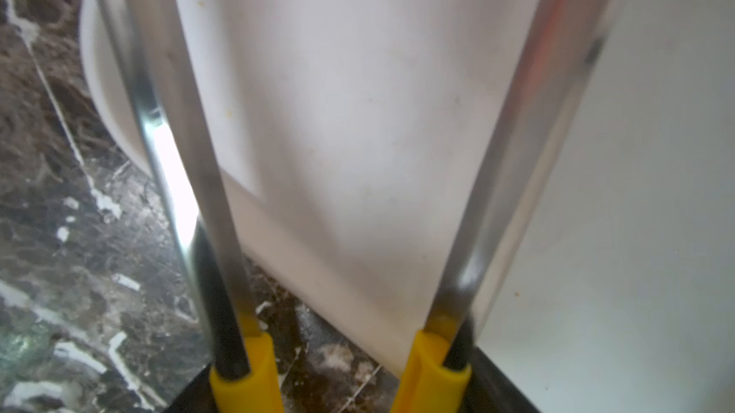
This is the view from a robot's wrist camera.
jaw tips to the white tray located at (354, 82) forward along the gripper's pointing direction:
1.2 in
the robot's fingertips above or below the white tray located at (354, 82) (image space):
below
